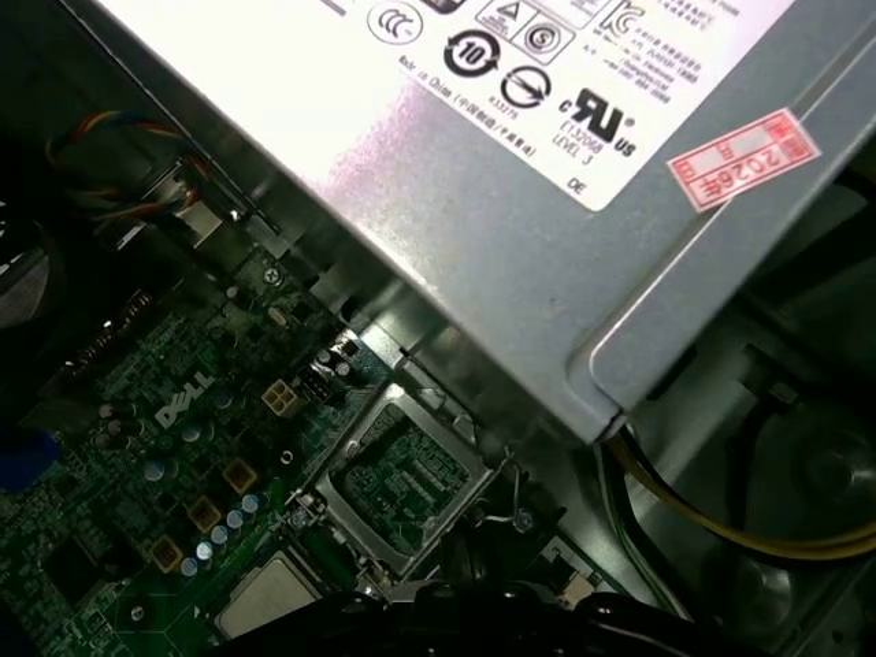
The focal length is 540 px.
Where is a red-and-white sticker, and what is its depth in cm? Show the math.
Position in the image: (774, 144)
Edges: (684, 187), (803, 130)
Span in the image = √((803 − 684)² + (187 − 130)²) = 132 px
Physical span ≈ 1.5 cm
Distance = focal length × physical span ÷ span in the image = 540 × 1.5 ÷ 132 = 6.1 cm
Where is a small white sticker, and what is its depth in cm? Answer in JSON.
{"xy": [582, 85], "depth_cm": 6.3}
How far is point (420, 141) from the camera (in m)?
0.063
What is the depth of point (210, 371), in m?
0.210
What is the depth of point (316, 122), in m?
0.065
